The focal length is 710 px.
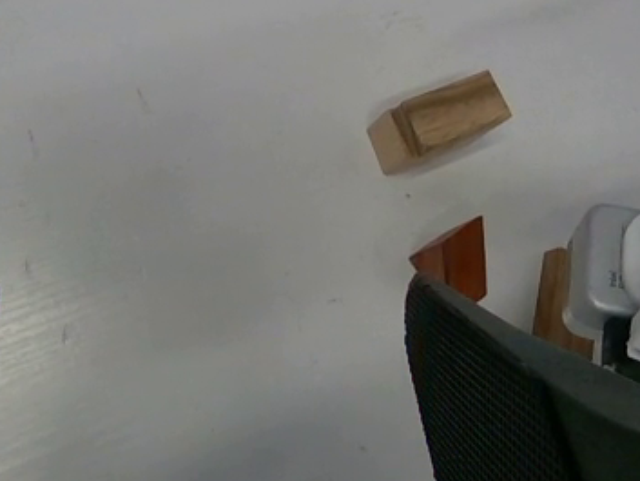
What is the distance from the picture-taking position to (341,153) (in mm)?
411

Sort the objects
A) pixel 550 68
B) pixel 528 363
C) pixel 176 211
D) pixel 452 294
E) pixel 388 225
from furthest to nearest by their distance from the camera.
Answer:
pixel 550 68 > pixel 388 225 > pixel 176 211 > pixel 452 294 > pixel 528 363

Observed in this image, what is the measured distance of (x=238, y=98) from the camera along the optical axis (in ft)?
1.306

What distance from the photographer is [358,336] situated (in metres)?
0.391

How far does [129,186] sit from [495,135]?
224mm

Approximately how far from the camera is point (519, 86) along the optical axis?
0.460 meters

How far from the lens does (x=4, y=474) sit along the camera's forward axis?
32.1 centimetres

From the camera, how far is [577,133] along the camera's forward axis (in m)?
0.466

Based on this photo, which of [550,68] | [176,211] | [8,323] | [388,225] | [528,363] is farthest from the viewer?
[550,68]

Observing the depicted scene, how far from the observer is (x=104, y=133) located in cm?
37.0

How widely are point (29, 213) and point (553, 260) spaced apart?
0.293 meters

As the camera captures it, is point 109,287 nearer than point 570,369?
No

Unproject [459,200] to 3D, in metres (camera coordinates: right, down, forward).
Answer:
(0.080, -0.024, 0.429)

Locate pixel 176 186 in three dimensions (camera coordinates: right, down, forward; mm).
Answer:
(-77, -29, 376)

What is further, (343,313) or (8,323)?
(343,313)

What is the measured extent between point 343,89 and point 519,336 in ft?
1.081

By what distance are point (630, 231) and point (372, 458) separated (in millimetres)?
192

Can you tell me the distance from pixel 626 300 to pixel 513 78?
0.255 metres

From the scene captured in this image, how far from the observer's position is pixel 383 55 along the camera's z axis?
1.425ft

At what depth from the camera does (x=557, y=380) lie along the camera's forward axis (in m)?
0.093

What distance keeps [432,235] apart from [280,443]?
0.145 meters

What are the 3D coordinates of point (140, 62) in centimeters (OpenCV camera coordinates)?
(-10.0, -10.0, 38.4)

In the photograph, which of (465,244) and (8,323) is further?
(465,244)
